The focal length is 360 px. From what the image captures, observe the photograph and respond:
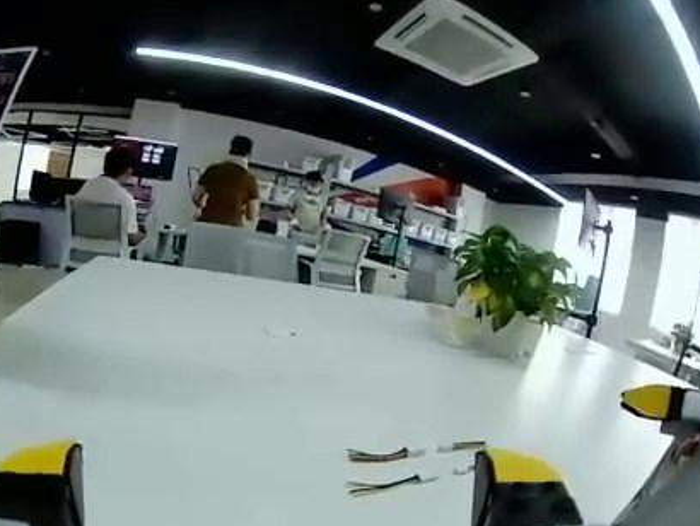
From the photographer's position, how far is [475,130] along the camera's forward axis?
4619 mm

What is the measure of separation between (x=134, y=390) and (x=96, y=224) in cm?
216.2

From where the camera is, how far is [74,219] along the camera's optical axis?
187.5 centimetres

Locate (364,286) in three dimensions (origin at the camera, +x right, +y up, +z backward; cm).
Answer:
(14.8, -23.1, -366.1)

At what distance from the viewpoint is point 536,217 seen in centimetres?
587.0

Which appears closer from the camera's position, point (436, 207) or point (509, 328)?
point (509, 328)

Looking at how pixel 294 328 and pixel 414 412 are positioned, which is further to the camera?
pixel 294 328

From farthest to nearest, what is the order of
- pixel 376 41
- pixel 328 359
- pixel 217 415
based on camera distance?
1. pixel 376 41
2. pixel 328 359
3. pixel 217 415

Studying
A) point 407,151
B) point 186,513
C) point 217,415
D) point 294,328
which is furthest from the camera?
point 407,151

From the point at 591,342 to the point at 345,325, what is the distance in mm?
1466

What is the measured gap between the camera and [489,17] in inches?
80.66

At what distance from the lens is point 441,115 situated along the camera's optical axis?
14.504ft

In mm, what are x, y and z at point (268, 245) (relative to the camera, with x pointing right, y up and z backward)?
(-327, 74, -1438)

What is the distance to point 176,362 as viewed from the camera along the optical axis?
16.65 inches

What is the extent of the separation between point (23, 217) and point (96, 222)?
234.5cm

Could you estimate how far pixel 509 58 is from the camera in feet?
7.925

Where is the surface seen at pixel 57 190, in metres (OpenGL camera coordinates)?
(-3.480, 0.967, -3.263)

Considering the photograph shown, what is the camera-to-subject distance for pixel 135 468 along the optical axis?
0.210m

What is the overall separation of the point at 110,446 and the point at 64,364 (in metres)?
0.167

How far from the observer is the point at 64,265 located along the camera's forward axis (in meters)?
1.861

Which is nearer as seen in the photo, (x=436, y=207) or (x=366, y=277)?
(x=366, y=277)

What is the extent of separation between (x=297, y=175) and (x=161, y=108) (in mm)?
2497

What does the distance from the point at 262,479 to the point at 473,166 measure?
258.08 inches
